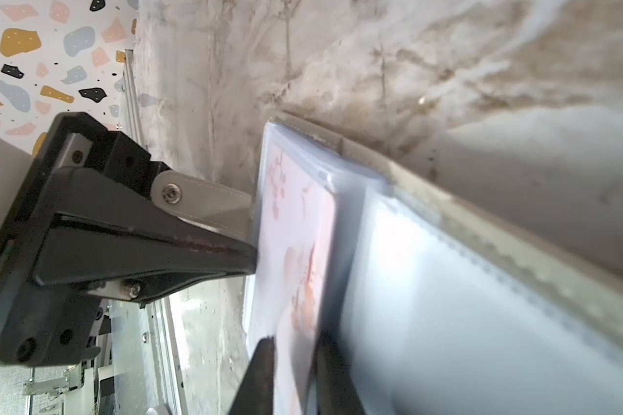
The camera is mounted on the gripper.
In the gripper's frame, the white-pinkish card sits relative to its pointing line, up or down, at 1.4in up.
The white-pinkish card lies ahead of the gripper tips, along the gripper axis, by 0.8in.
